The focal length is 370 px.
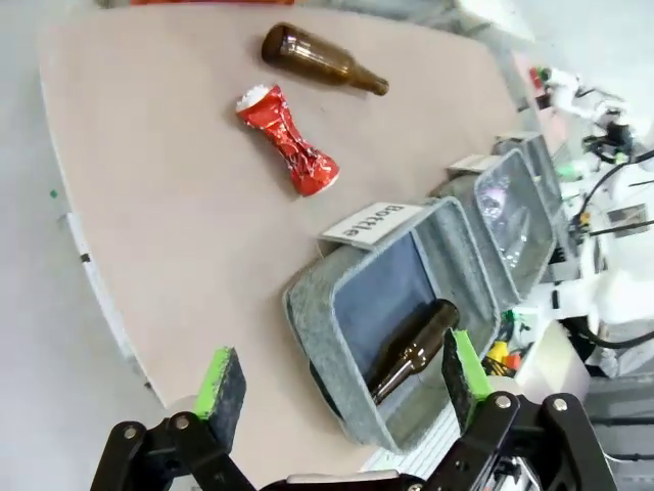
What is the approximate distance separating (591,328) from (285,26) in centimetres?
103.6

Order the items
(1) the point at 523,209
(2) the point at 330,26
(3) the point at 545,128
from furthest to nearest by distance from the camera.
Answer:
(3) the point at 545,128, (1) the point at 523,209, (2) the point at 330,26

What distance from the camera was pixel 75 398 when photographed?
824 millimetres

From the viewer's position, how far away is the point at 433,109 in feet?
2.117

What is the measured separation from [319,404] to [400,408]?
0.127m

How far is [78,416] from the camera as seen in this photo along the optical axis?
0.819m

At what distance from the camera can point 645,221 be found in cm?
170.8

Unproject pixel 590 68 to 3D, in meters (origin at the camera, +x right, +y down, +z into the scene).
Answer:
(2.046, -1.420, 2.105)

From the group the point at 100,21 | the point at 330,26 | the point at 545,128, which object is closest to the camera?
the point at 100,21

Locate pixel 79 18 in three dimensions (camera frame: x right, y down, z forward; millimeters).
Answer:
(-247, -231, 256)

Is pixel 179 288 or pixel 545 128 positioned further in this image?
pixel 545 128

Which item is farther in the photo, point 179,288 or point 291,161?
point 291,161

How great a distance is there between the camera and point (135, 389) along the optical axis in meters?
0.949

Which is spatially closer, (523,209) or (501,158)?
(501,158)

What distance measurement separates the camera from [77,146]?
0.259m

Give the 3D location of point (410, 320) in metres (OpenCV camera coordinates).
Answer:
(0.116, 0.097, 0.500)

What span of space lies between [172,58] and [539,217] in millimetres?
750

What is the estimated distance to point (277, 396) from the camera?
35.8 cm

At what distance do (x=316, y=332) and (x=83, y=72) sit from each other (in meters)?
0.333

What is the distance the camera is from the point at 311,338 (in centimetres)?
34.5

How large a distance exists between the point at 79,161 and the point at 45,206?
84.3 cm

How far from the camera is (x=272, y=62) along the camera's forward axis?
39.6cm

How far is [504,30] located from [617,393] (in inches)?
115.89
